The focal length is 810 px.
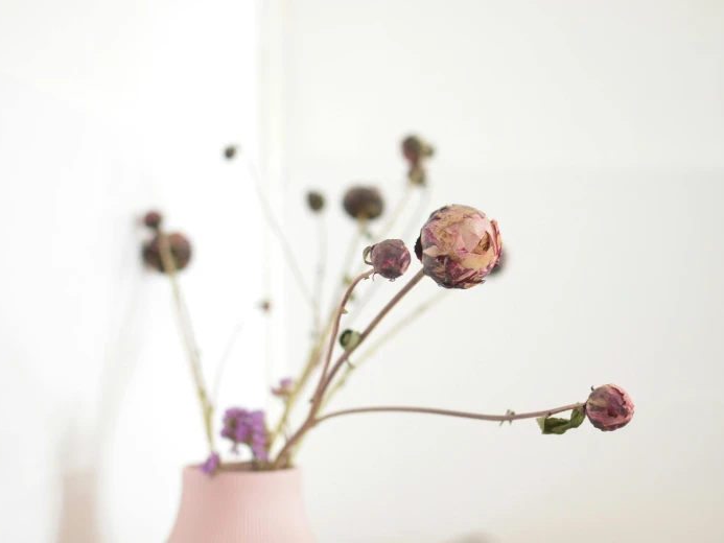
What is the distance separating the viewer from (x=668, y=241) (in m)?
1.28

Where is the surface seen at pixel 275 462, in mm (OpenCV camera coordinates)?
(-86, 189, 807)

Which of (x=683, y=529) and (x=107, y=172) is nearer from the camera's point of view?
(x=107, y=172)

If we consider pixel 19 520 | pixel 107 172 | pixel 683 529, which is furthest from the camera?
pixel 683 529

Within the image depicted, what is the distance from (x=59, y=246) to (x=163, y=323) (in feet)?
0.80

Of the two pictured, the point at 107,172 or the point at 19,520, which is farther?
the point at 107,172

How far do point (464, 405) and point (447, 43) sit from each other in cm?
61

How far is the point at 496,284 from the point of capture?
1324mm

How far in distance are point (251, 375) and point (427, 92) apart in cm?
56

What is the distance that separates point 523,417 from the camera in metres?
0.57

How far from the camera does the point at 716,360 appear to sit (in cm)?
124

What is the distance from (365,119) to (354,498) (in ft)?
2.10

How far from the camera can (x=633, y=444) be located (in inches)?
49.1

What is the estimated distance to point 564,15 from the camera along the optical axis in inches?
53.7

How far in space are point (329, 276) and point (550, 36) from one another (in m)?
0.54

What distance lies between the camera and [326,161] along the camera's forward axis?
1.41m

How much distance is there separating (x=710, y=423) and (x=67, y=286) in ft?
3.12

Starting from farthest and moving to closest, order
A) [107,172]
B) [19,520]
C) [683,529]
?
[683,529] → [107,172] → [19,520]

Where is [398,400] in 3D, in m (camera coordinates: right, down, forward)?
(0.06, 0.21, 1.33)

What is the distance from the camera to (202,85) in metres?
1.14

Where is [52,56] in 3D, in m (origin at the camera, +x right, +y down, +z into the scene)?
(-0.29, -0.20, 0.76)

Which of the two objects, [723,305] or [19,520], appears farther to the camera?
[723,305]

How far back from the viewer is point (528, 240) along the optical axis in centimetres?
132
